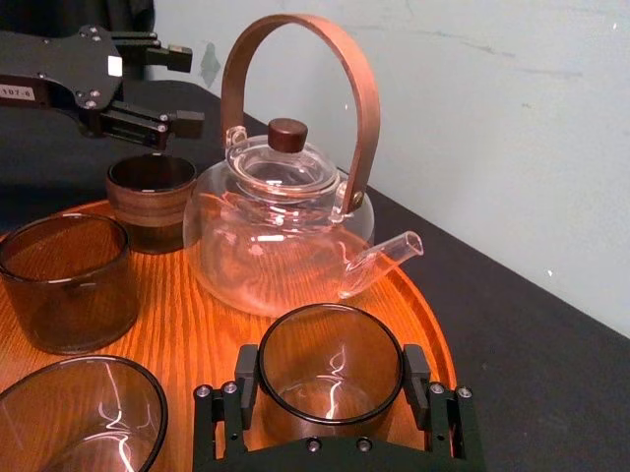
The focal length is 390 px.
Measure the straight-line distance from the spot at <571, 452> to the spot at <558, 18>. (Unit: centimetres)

31.5 centimetres.

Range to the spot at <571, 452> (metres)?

0.228 metres.

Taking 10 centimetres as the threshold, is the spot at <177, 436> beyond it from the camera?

Yes.

